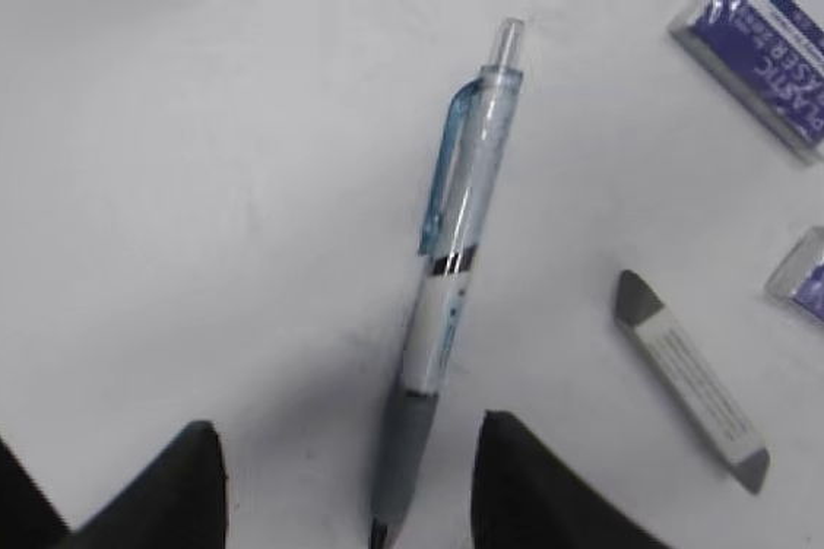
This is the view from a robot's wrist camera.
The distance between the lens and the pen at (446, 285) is 17.2 cm.
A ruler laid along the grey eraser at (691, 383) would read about 6.4 cm.
